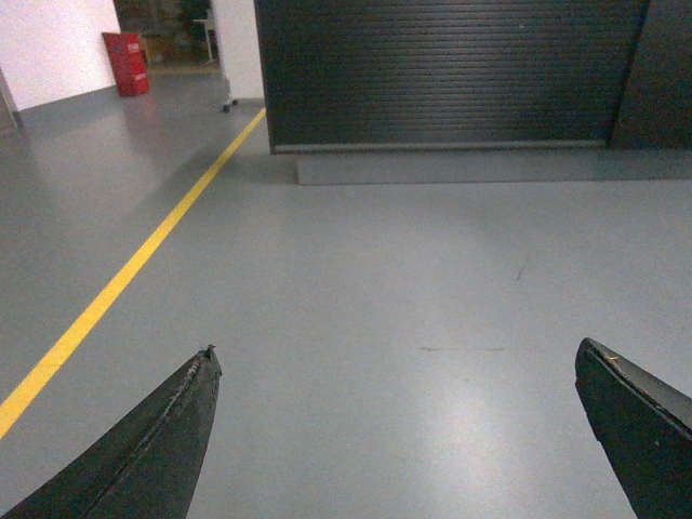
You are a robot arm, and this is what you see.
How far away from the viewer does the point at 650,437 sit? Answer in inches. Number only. 3.0
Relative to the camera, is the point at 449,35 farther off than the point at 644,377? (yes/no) Yes.
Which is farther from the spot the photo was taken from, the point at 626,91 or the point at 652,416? point at 626,91
